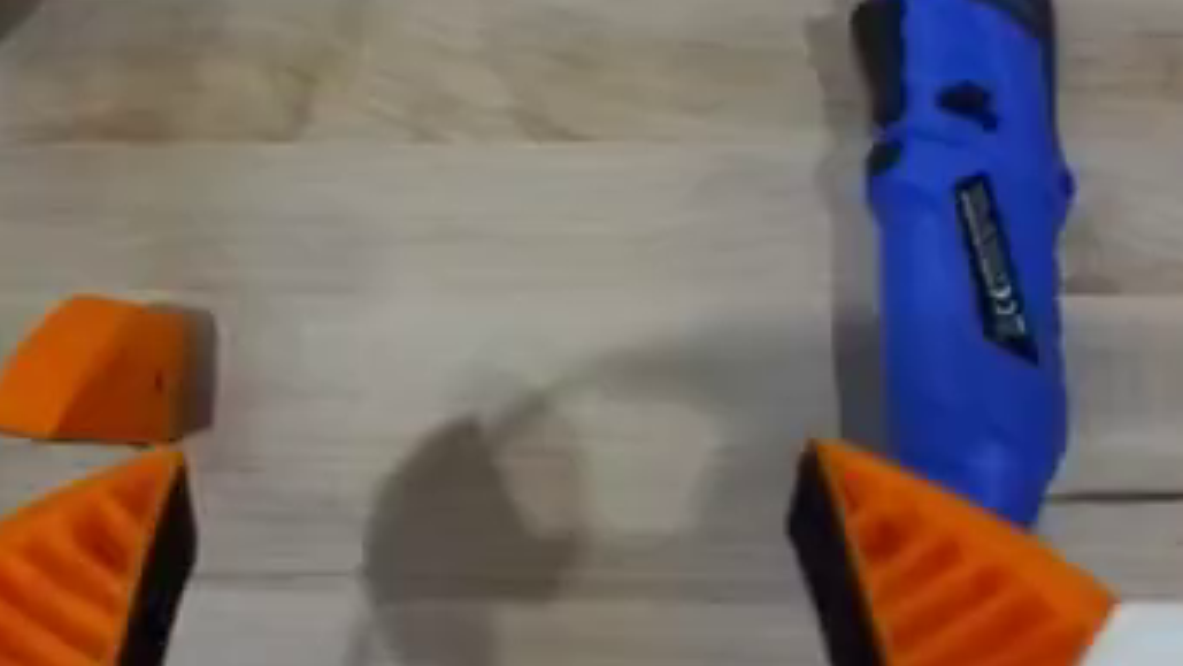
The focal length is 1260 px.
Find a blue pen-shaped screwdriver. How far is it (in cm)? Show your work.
Position in the image: (960, 146)
Edges: (868, 178), (1064, 162)
Size in the image = √((1064 - 868)² + (178 - 162)²) = 197 px
Physical size ≈ 5.1 cm
Distance = focal length · physical size / size in the image = 1260 · 5.1 / 197 = 32.6 cm
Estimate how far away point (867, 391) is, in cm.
37.2
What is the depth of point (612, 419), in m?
0.378
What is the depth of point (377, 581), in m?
0.381
